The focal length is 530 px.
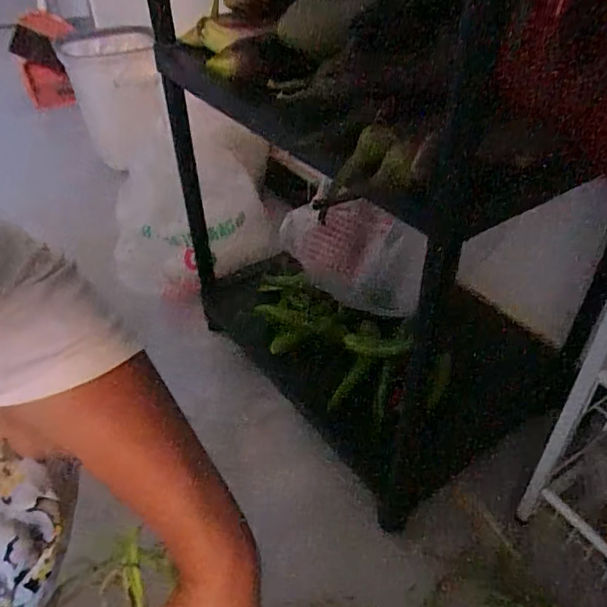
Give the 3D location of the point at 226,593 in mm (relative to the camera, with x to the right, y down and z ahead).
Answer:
(-40, 153, 281)

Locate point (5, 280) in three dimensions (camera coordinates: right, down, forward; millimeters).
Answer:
(-151, -12, 280)

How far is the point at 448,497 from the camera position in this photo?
690 mm

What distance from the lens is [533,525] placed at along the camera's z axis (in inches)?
25.12

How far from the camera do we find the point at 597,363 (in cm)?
46.1

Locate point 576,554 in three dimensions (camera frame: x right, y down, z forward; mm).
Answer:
(321, 294, 596)

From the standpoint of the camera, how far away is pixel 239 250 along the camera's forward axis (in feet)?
3.004

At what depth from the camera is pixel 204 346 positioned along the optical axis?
2.994ft

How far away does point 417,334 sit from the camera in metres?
0.743

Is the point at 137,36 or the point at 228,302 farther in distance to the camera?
the point at 137,36

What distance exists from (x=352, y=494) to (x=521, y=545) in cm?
22.1

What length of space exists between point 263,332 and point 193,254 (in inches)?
7.36

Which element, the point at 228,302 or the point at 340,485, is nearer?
the point at 340,485

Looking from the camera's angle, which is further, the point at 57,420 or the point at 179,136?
the point at 179,136

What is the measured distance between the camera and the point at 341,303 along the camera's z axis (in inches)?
31.08

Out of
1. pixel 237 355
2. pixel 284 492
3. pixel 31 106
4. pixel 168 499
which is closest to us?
pixel 168 499

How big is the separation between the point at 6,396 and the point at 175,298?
686 mm

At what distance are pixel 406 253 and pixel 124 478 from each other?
1.640ft

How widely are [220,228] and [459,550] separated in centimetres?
61.6

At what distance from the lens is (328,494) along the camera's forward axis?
0.715 meters

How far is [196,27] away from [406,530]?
0.657m

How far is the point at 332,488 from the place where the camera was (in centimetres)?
72.1

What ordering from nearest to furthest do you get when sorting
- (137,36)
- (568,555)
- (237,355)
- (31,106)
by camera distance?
(568,555), (237,355), (137,36), (31,106)
